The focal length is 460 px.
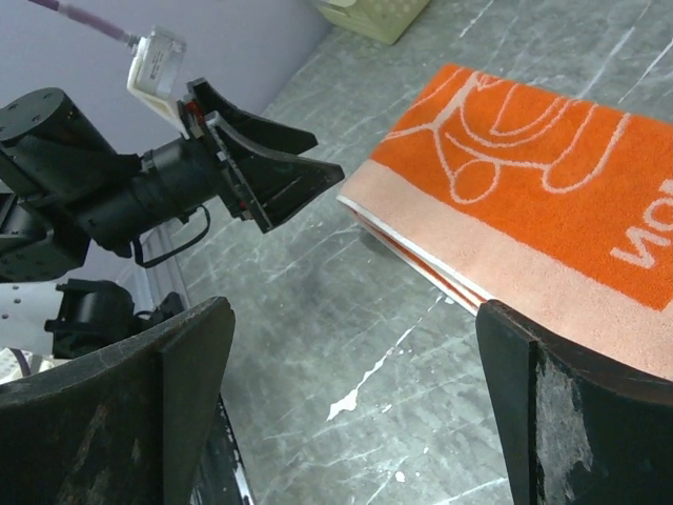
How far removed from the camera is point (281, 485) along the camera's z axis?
0.409m

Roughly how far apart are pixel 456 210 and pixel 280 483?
287 mm

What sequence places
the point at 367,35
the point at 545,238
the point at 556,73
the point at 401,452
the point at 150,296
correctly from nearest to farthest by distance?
the point at 545,238 < the point at 401,452 < the point at 556,73 < the point at 367,35 < the point at 150,296

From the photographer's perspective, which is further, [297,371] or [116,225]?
[297,371]

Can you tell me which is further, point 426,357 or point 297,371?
point 297,371

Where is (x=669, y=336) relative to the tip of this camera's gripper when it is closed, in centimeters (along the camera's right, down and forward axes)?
(18.3, 3.0, 9.4)

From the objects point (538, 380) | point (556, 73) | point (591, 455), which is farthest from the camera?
point (556, 73)

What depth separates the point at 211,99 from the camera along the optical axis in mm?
415

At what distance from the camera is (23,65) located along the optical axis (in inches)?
24.44

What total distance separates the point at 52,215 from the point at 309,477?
0.296 m

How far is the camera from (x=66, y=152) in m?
0.321

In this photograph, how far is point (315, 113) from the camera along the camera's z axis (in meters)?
0.648

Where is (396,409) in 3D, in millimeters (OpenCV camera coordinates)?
(49, 127, 365)

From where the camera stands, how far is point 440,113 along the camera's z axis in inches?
16.63

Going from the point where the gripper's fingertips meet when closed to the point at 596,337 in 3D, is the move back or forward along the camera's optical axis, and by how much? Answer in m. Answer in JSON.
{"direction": "forward", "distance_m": 0.122}

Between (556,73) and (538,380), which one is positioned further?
(556,73)

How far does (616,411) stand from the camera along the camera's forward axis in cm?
6.0

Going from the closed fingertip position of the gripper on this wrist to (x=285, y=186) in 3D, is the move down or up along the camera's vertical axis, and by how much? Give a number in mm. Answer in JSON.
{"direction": "up", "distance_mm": 72}

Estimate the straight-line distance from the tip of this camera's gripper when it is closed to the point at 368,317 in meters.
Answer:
0.282

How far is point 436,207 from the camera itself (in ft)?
1.303

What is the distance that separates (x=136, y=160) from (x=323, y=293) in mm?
215

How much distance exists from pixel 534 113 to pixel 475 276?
0.148 m

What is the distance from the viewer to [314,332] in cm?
46.2

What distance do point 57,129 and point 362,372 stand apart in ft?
0.965

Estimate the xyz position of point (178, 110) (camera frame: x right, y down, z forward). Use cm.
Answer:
(-11.7, -10.5, 34.8)

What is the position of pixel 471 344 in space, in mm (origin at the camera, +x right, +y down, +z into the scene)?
(105, 71, 347)

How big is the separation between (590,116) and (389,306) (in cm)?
22.7
